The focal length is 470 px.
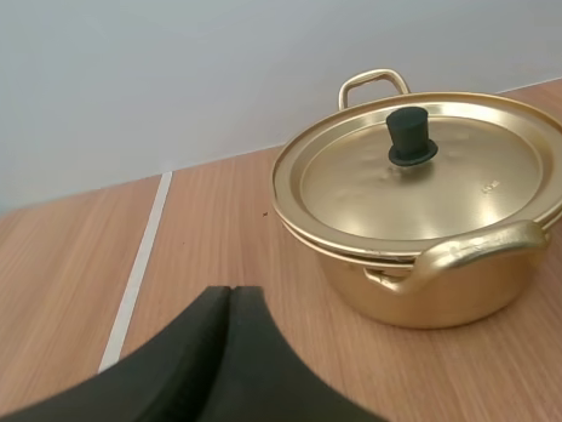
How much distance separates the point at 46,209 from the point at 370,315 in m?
0.391

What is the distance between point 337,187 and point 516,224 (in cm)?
10.8

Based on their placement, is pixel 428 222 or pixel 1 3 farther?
pixel 1 3

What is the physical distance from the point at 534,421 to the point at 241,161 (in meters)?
0.344

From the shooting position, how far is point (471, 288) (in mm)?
225

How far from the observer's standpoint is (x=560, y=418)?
0.207 metres

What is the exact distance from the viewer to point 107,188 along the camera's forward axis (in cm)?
50.9

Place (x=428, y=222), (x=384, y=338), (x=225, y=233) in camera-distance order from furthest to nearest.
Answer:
(x=225, y=233)
(x=384, y=338)
(x=428, y=222)

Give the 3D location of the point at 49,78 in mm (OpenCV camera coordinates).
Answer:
(-219, -125, 438)

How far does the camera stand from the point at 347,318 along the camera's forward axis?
283mm

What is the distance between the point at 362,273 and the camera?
0.760 feet

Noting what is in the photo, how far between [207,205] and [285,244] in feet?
0.346

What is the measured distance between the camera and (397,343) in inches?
10.23

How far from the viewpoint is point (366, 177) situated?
26.5cm

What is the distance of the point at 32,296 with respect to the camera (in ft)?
1.264

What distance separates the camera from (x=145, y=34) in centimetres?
41.6

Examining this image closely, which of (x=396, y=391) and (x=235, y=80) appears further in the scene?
(x=235, y=80)

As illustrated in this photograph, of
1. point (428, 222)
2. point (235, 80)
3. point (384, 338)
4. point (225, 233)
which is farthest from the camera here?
point (235, 80)

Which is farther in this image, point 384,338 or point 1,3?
point 1,3

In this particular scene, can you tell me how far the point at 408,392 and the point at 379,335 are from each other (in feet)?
0.125

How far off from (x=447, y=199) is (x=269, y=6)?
26.1 cm

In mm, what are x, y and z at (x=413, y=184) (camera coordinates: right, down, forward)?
(70, -14, 247)

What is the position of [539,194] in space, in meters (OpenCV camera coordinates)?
(0.121, -0.008, 0.218)
